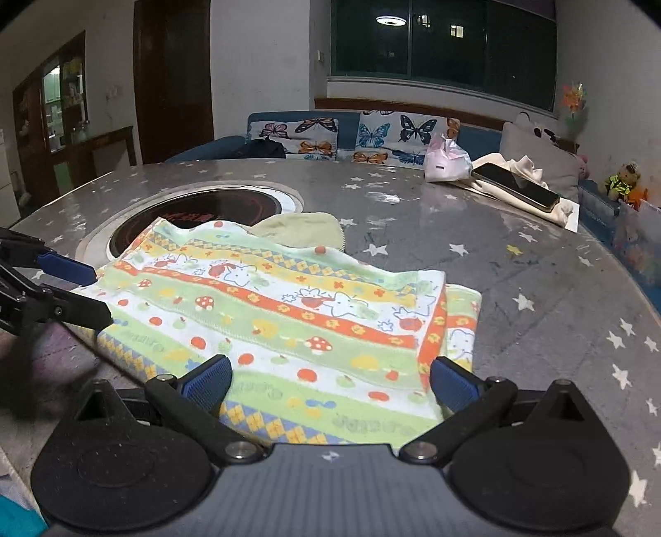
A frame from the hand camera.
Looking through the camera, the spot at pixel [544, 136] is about 58.5 inches away.
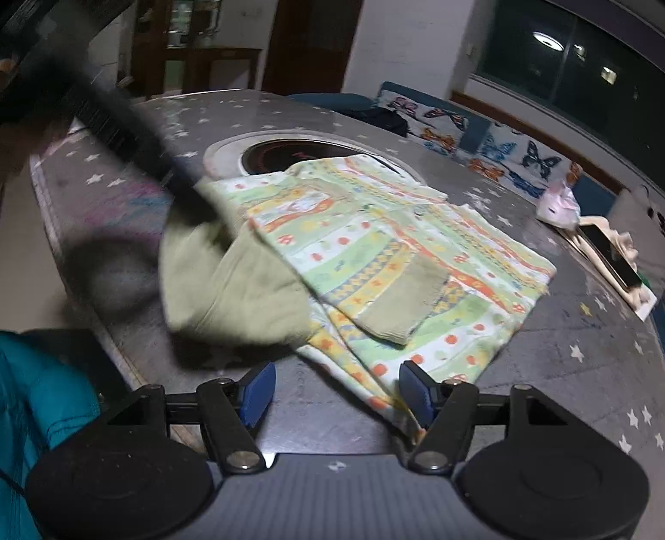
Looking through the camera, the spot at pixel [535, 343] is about 9.3 inches away.
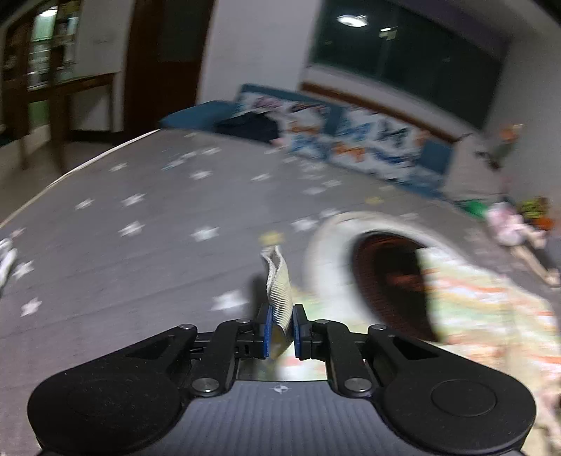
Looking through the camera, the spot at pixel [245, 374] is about 6.8 inches away.
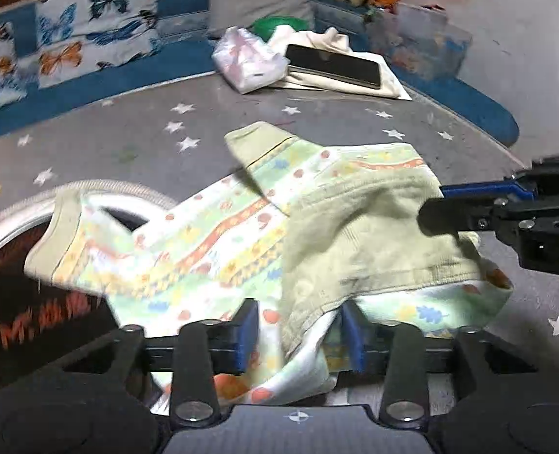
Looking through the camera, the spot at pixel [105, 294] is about 10.2 inches away.
